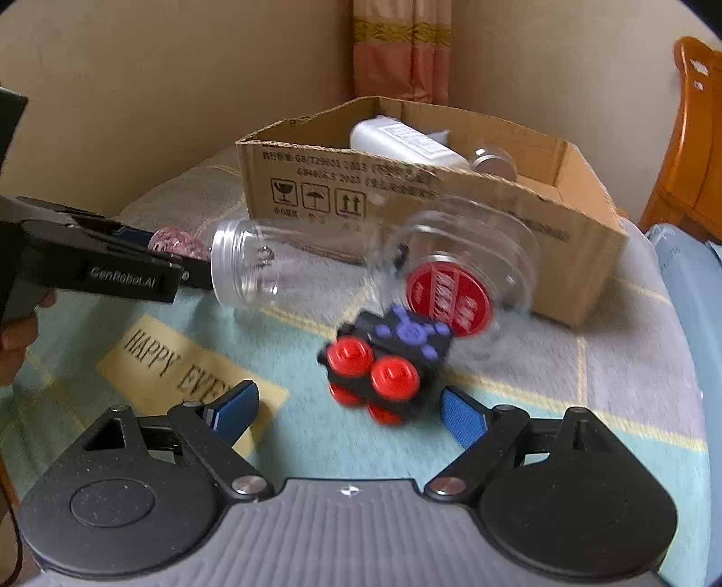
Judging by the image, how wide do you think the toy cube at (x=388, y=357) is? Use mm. approximately 46 mm
